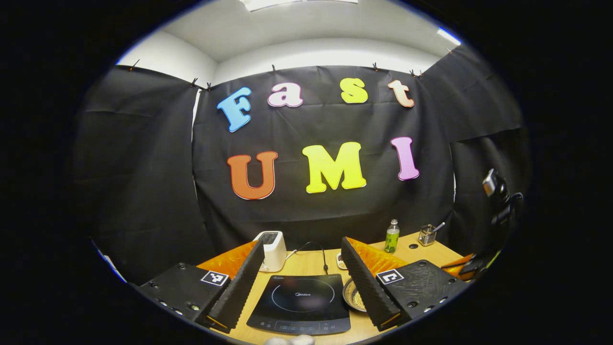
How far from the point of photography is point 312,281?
401 millimetres

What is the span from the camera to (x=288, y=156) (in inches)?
31.58

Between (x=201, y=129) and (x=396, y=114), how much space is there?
126.4 centimetres

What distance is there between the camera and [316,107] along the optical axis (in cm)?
79.4

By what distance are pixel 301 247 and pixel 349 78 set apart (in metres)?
1.229

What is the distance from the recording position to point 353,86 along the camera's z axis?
78.5 centimetres

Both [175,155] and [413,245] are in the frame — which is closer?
[413,245]

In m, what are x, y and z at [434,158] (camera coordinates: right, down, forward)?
(0.814, -0.117, 0.696)

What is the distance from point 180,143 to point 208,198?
1.402 feet

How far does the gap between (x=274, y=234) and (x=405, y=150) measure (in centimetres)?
88.5

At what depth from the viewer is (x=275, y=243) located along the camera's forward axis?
0.546 m

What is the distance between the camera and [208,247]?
2.423ft

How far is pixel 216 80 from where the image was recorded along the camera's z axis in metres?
0.877

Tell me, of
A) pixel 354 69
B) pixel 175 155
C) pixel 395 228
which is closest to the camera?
pixel 395 228

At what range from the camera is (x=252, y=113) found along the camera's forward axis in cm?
80.0

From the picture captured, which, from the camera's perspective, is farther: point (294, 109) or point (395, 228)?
point (294, 109)

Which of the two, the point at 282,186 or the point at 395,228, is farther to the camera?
the point at 282,186

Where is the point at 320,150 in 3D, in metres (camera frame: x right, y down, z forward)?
(0.085, -0.148, 0.799)

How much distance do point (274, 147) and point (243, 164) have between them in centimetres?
20.5

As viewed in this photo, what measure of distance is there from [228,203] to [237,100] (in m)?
0.737

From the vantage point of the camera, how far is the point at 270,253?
49.6 centimetres

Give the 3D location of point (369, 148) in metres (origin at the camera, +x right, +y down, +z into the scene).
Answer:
(0.367, -0.172, 0.791)

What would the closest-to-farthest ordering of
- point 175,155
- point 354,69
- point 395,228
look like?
1. point 395,228
2. point 175,155
3. point 354,69
